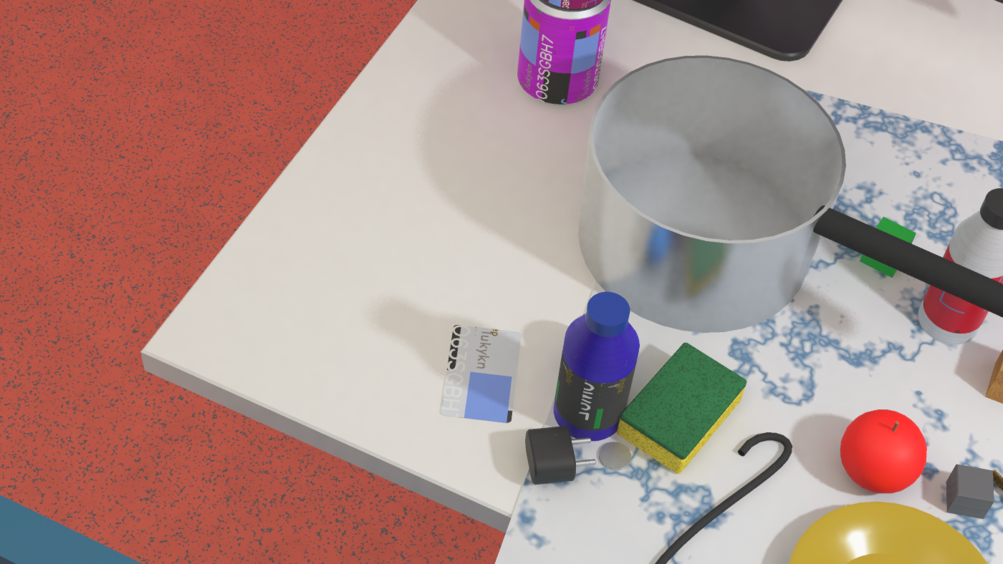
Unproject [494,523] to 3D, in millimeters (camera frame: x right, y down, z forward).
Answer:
(-5, 177, 1106)

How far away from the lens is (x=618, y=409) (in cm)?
110.8

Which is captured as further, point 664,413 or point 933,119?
point 933,119

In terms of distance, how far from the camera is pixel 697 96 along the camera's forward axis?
4.142 feet

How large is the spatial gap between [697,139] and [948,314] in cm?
26.2

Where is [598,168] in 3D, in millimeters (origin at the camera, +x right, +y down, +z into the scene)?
(74, -86, 1146)

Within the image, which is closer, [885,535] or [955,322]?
[885,535]

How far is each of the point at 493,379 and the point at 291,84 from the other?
125.9 cm

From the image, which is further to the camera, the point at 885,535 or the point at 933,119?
the point at 933,119

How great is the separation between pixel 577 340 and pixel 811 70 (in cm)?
47.4

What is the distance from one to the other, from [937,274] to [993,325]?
0.551 feet

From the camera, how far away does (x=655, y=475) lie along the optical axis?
3.658 feet

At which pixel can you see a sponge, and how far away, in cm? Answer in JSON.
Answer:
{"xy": [681, 407], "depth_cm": 112.1}

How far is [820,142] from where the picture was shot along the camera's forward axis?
121.3 cm

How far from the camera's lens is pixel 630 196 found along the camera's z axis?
50.39 inches

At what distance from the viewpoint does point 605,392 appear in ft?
3.54

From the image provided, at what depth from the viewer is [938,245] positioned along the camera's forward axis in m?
1.27

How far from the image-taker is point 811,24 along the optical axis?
1.42m
